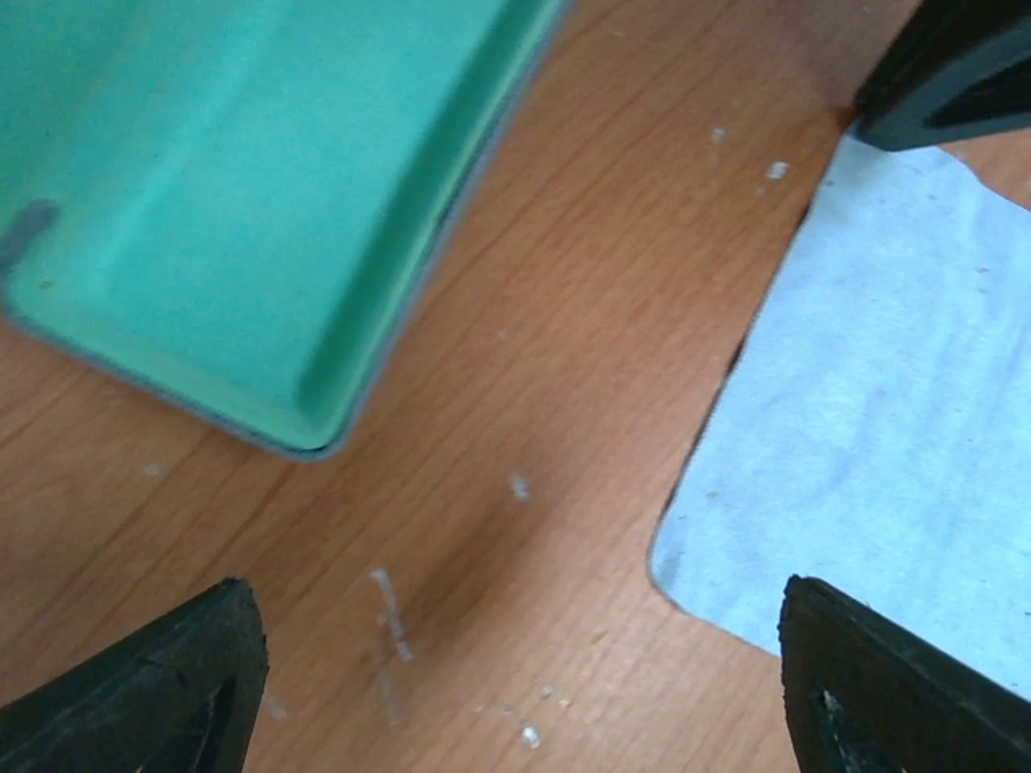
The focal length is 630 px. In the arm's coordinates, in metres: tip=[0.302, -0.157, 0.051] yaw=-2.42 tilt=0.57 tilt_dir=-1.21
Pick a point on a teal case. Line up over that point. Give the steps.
Teal case: pixel (237, 176)
Where the gripper would land: (475, 568)
Error right in the picture ~ -0.051 m
Error up in the picture ~ 0.082 m
Picture right, in the arm's axes = (cos(yaw), sin(yaw)) = (cos(-2.42), sin(-2.42)) = (-0.751, -0.661)
Picture up, in the arm's axes = (-sin(yaw), cos(yaw)) = (0.661, -0.751)
Move = error right * picture right + error up * picture up = -0.051 * (-0.751, -0.661) + 0.082 * (0.661, -0.751) = (0.093, -0.028) m
New position = tip + move = (0.302, -0.157) + (0.093, -0.028) = (0.395, -0.185) m
Length of the move = sqrt(0.093**2 + (-0.028)**2) = 0.097 m
Lined up before the move (within 0.02 m)? 0.097 >= 0.02, so no
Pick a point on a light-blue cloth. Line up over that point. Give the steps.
Light-blue cloth: pixel (861, 462)
Where the gripper would land: (475, 568)
Error right in the picture ~ 0.098 m
Error up in the picture ~ 0.023 m
Picture right, in the arm's axes = (cos(yaw), sin(yaw)) = (cos(-2.42), sin(-2.42)) = (-0.751, -0.661)
Picture up, in the arm's axes = (-sin(yaw), cos(yaw)) = (0.661, -0.751)
Move = error right * picture right + error up * picture up = 0.098 * (-0.751, -0.661) + 0.023 * (0.661, -0.751) = (-0.058, -0.082) m
New position = tip + move = (0.302, -0.157) + (-0.058, -0.082) = (0.244, -0.239) m
Length of the move = sqrt((-0.058)**2 + (-0.082)**2) = 0.100 m
Lined up before the move (within 0.02 m)? 0.100 >= 0.02, so no
